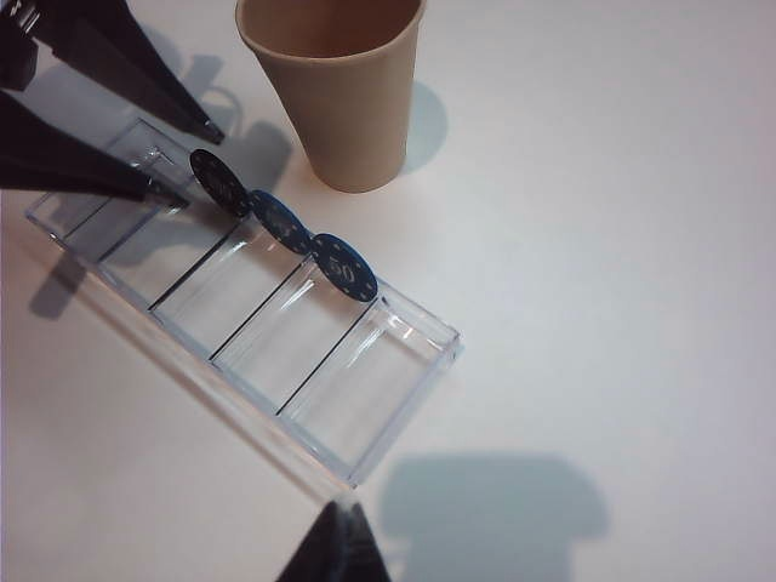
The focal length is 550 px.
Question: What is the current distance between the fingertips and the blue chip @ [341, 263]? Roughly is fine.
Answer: ~16 cm.

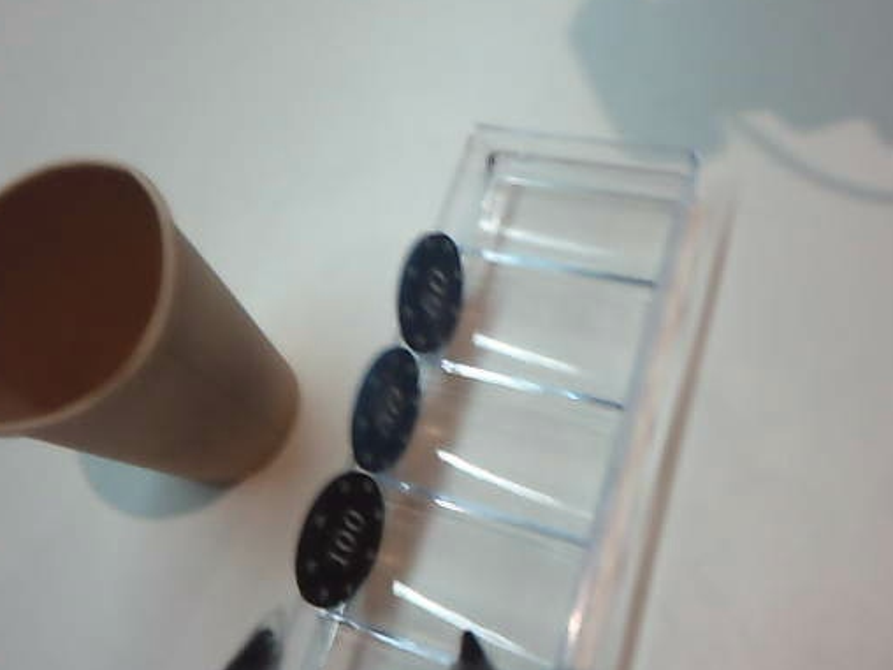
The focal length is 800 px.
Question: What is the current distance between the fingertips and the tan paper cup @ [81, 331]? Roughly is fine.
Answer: ~17 cm.

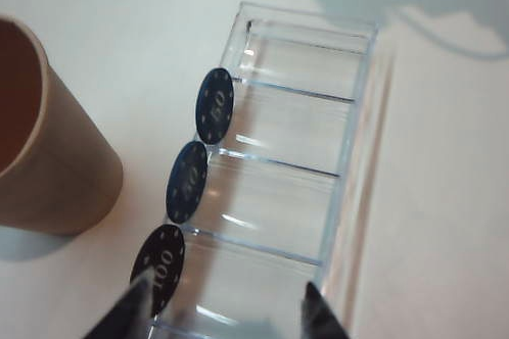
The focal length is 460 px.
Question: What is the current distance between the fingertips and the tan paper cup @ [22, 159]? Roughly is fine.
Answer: ~9 cm.

